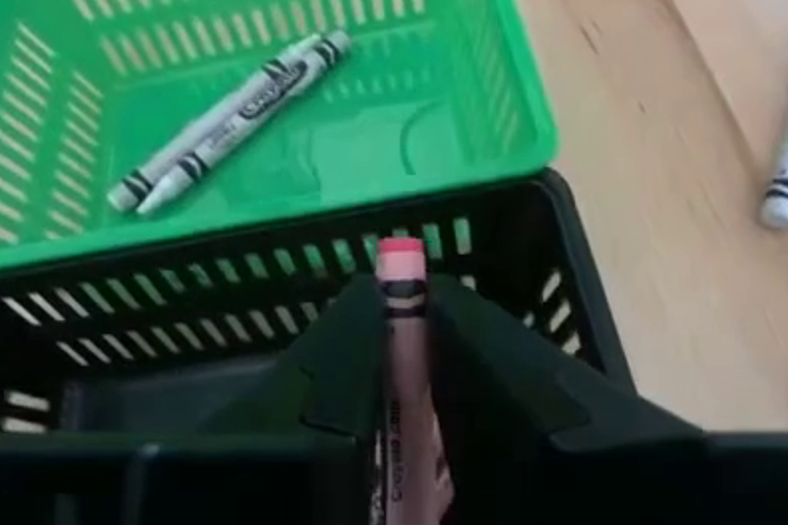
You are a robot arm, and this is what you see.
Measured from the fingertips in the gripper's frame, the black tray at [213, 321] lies 5 cm to the left, 4 cm down and 5 cm forward.
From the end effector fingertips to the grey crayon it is 12 cm.
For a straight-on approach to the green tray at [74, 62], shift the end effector 11 cm to the left and 2 cm up.
